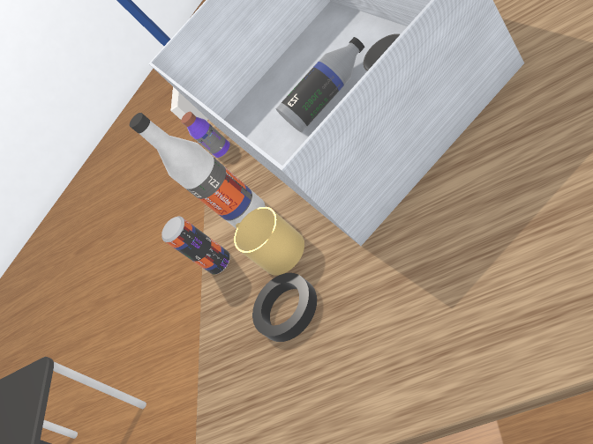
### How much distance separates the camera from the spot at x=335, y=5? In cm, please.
146.1

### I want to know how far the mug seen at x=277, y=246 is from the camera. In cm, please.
106.3

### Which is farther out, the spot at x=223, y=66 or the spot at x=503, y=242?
spot at x=223, y=66

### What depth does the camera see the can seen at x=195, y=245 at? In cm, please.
114.6

